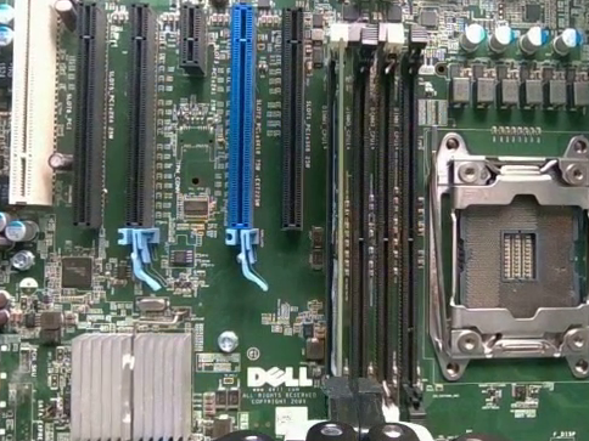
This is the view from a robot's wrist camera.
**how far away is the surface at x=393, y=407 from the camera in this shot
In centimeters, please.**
Roughly 18.5 cm from the viewpoint.

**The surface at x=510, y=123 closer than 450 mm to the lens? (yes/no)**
yes

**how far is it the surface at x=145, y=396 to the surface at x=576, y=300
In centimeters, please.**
Around 18.2 cm, point to point.

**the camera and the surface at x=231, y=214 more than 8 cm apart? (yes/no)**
yes

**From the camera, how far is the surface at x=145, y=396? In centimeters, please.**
19.3 cm, roughly.

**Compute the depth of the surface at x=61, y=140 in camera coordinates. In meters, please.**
About 0.203 m from the camera.

